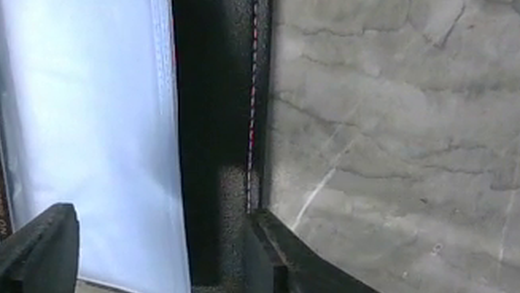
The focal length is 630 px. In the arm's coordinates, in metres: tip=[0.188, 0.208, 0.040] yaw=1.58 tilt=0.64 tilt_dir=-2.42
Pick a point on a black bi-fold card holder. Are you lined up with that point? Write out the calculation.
Black bi-fold card holder: pixel (223, 2)
Going straight down, the gripper lands at: (219, 164)
Gap right in the picture ≈ 0.000 m
Gap up in the picture ≈ 0.045 m
Picture right, in the arm's axes = (cos(yaw), sin(yaw)) = (cos(1.58), sin(1.58)) = (-0.009, 1.000)
Picture up, in the arm's axes = (-sin(yaw), cos(yaw)) = (-1.000, -0.009)
Move = gap right × picture right + gap up × picture up = 0.000 × (-0.009, 1.000) + 0.045 × (-1.000, -0.009) = (-0.045, 0.000) m
Goal = tip + move = (0.188, 0.208) + (-0.045, 0.000) = (0.143, 0.208) m
Length of the move = √((-0.045)² + 0.000²) = 0.045 m
Lined up (within 0.02 m)? 0.045 ≥ 0.02, so no
